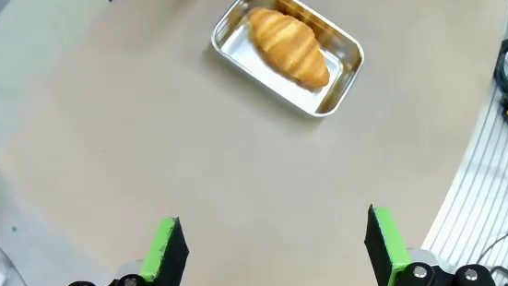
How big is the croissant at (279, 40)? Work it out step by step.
Physical size ≈ 12.8 cm
Opposite edges: (249, 21), (327, 70)
Size in pixels = √((327 − 249)² + (70 − 21)²) = 92 px
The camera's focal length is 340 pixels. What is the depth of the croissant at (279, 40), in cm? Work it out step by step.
Distance = focal length × physical size / size in pixels = 340 × 12.8 / 92 = 47.3 cm
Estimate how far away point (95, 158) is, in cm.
40.4
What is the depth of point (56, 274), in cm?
110.9
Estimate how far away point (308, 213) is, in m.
0.437
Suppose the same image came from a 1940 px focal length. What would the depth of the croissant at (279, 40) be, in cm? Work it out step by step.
Distance = focal length × physical size / size in pixels = 1940 × 12.8 / 92 = 269.9 cm
